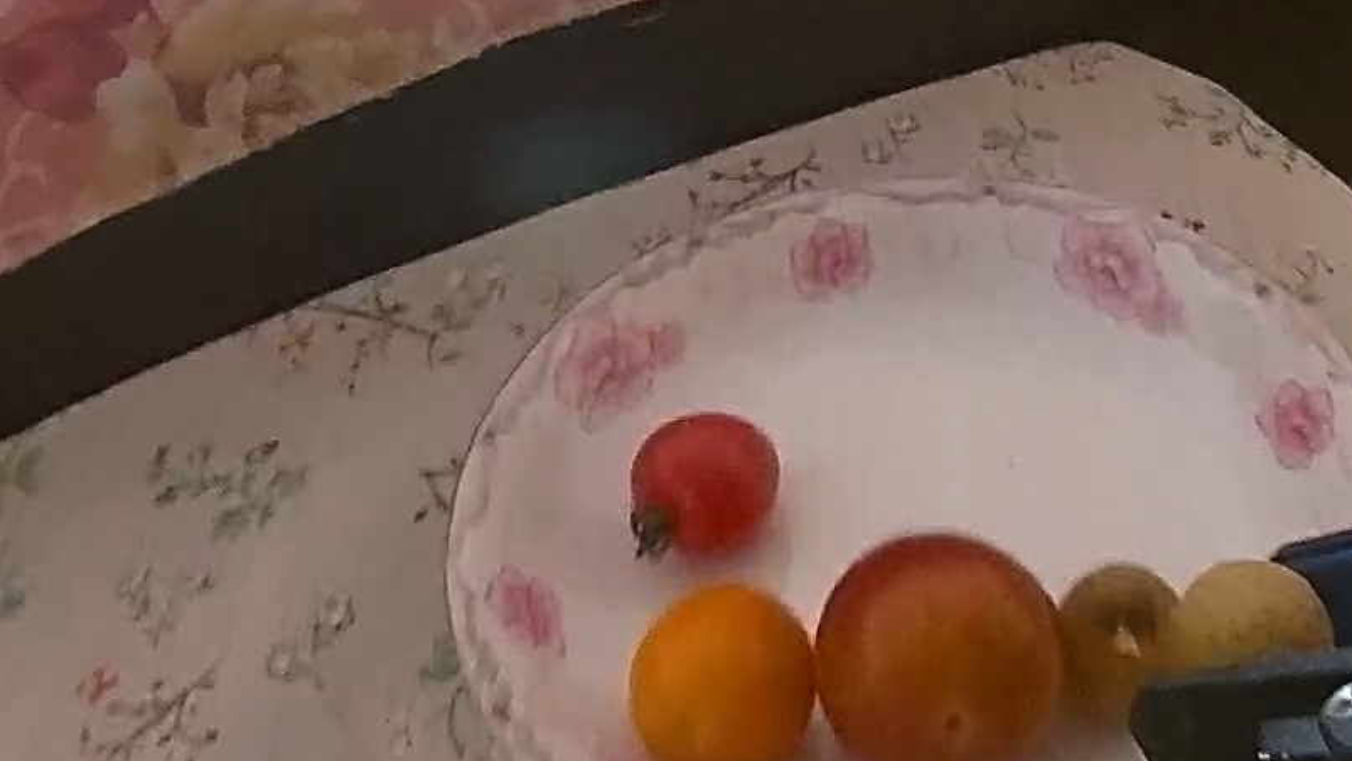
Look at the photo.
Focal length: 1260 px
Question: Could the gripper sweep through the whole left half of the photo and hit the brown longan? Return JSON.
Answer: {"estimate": "no"}

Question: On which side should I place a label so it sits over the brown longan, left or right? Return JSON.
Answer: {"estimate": "right"}

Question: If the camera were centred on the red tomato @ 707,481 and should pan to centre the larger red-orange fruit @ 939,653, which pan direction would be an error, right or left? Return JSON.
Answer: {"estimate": "left"}

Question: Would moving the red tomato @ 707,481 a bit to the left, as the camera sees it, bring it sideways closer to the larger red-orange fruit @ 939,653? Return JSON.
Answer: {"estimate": "no"}

